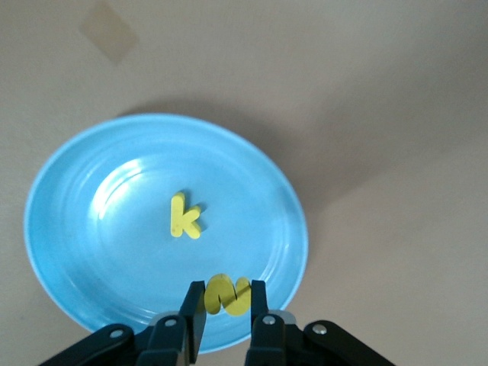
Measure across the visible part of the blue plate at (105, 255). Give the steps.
Physical size ≈ 18.7 cm
Edge pixels: (26, 241), (296, 197)
Size in the image = sqrt((296 - 26)^2 + (241 - 197)^2) = 274 px
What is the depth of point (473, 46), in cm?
19.0
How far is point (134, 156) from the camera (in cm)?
20.2
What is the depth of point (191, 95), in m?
0.20
